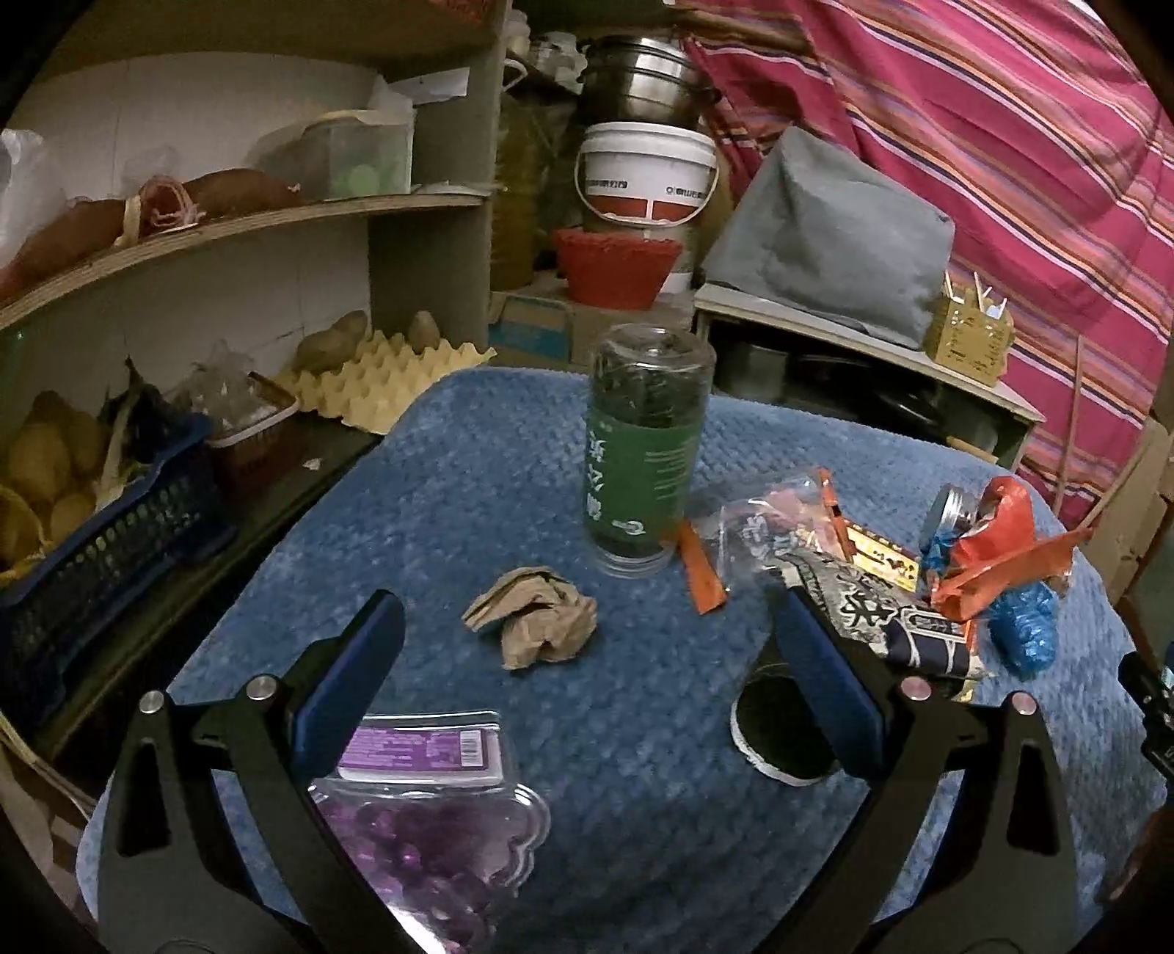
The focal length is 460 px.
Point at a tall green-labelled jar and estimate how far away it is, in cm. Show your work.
Location: (646, 447)
Endpoints: (585, 443), (695, 457)
Span in pixels = sqrt((695 - 585)^2 + (457 - 443)^2) = 111 px
Real span: about 5.4 cm
Depth = focal length * real span / span in pixels = 460 * 5.4 / 111 = 22.4 cm
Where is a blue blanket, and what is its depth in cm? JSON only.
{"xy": [625, 732], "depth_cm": 17.1}
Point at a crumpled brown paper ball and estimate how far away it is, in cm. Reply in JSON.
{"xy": [531, 614], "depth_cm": 18.9}
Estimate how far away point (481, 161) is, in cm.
58.9
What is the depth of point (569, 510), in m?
0.29
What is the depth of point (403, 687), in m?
0.18
